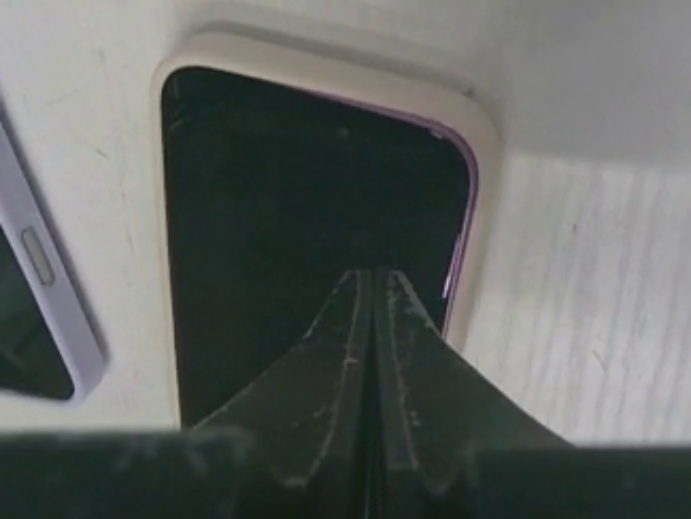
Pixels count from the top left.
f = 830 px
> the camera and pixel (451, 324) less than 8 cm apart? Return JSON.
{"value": false}
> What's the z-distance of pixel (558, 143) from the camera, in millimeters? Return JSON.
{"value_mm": 159}
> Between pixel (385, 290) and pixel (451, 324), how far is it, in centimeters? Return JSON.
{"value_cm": 5.7}
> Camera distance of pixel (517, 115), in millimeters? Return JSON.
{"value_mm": 159}
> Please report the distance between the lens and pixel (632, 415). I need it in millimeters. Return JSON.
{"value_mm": 191}
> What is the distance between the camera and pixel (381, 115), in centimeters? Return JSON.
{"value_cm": 15.9}
